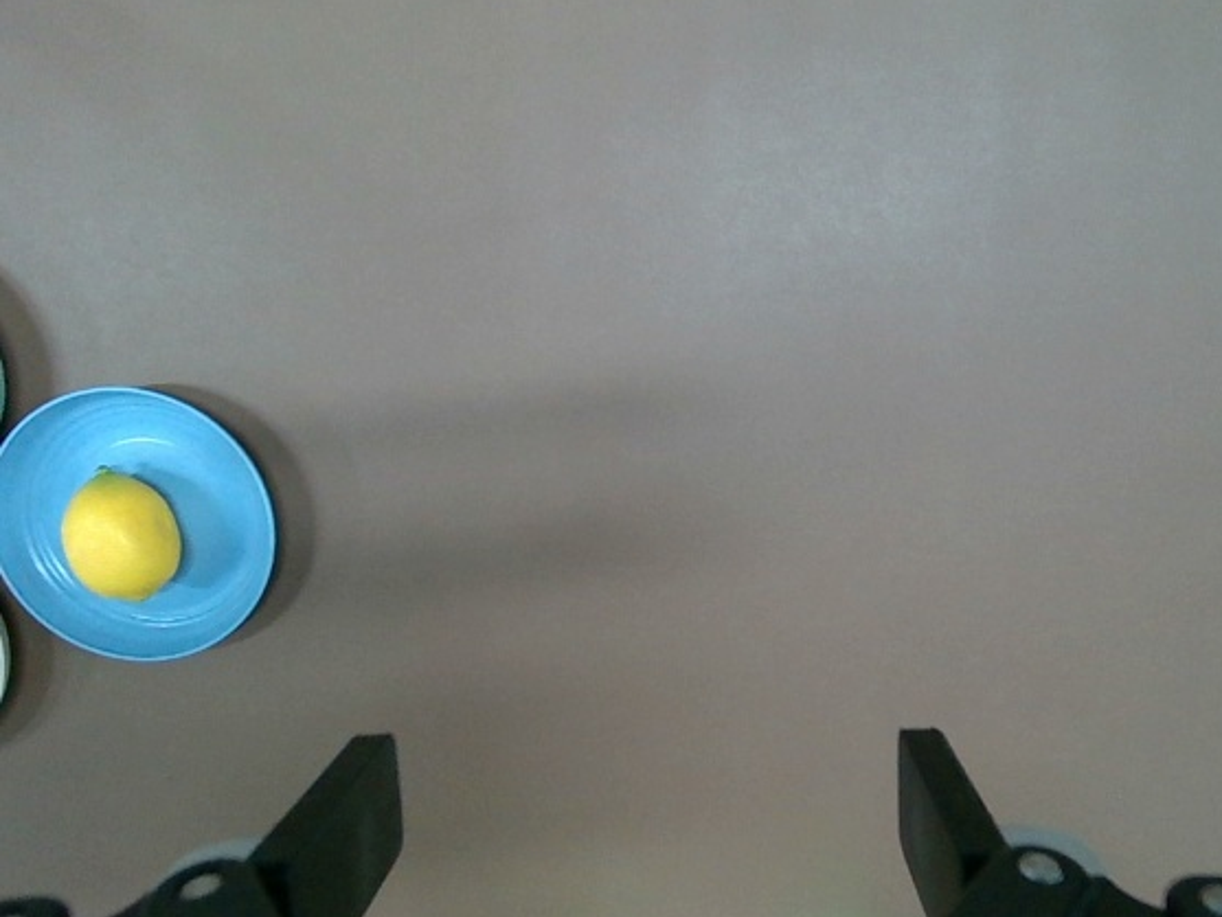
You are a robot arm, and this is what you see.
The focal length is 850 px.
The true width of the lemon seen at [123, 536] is 8 cm.
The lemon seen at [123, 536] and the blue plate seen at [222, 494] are 6 cm apart.
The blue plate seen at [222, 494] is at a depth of 60 cm.
